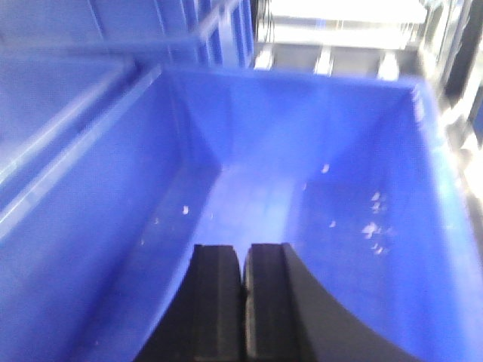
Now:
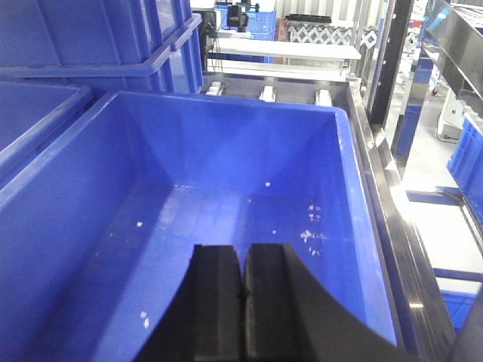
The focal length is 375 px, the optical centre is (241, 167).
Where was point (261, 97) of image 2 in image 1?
[317, 67]
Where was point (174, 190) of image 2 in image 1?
[222, 174]
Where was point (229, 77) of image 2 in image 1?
[281, 47]
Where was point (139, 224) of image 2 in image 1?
[185, 211]
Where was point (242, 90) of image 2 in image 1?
[295, 60]
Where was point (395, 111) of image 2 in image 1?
[474, 83]
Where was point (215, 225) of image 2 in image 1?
[266, 214]
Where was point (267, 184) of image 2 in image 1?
[325, 169]
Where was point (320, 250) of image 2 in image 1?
[388, 247]
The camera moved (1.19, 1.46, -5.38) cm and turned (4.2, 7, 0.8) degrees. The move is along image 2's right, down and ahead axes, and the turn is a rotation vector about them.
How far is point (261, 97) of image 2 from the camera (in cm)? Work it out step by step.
Same point in image 1: (317, 67)
Lens distortion: small
With the camera's turn undone = (317, 67) rotated by (-4.2, -7, -0.8) degrees = (268, 97)
Disparity in x = 268 − 261 = 7 px, too small to triangulate
Depth by eye ≈ 95.2 cm
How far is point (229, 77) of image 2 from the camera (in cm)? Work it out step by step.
Same point in image 1: (281, 47)
Lens distortion: small
With the camera's turn undone = (281, 47) rotated by (-4.2, -7, -0.8) degrees = (233, 77)
Disparity in x = 233 − 229 = 4 px, too small to triangulate
Depth by eye ≈ 100.4 cm
